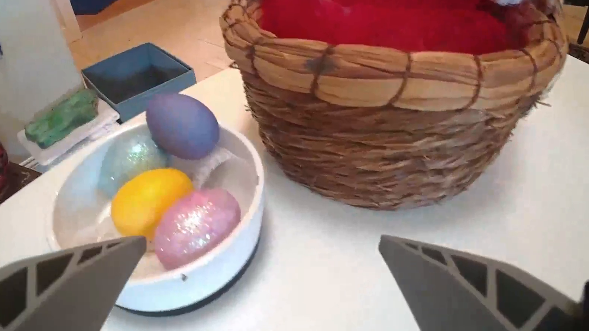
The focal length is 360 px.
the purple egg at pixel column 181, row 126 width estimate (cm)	5.2
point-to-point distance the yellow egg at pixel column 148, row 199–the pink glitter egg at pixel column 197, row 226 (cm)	4.0
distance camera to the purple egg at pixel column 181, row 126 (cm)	23.1
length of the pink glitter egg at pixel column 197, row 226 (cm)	5.4
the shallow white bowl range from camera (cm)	19.3
